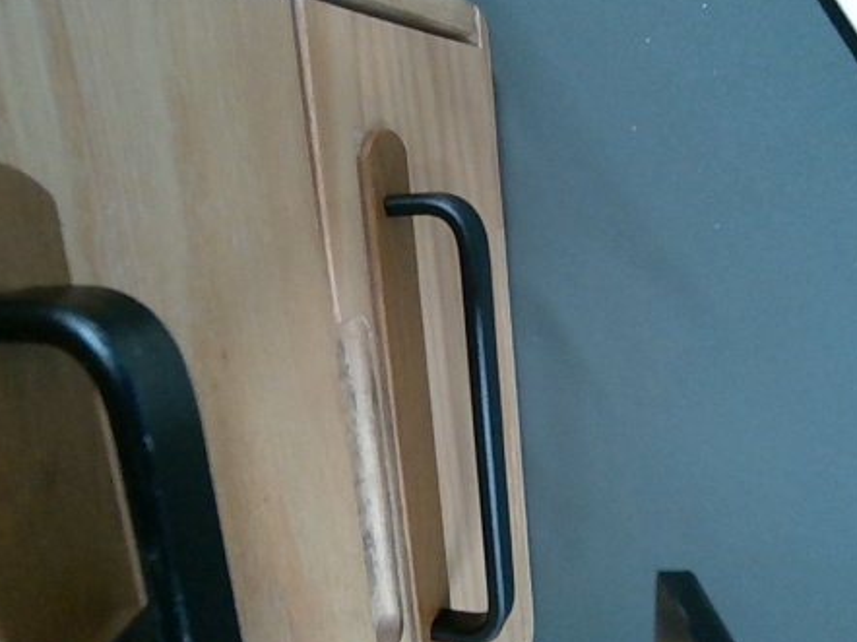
- sensor-to-bottom drawer at (419, 84) distance: 28.4 cm.
- L/R of the bottom drawer at (419, 84) w.r.t. gripper: Left.
- tool-frame up/down offset to the bottom drawer at (419, 84): Up: 12.8 cm.
